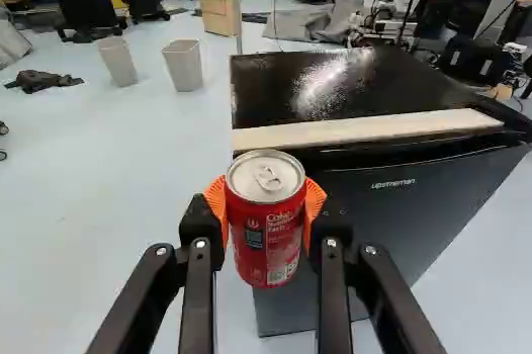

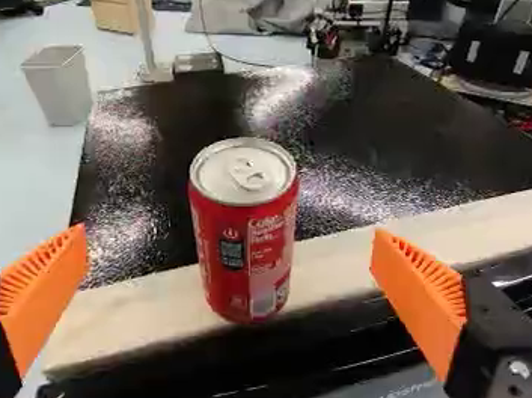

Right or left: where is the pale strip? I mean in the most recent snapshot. left
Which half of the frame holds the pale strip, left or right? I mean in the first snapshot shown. right
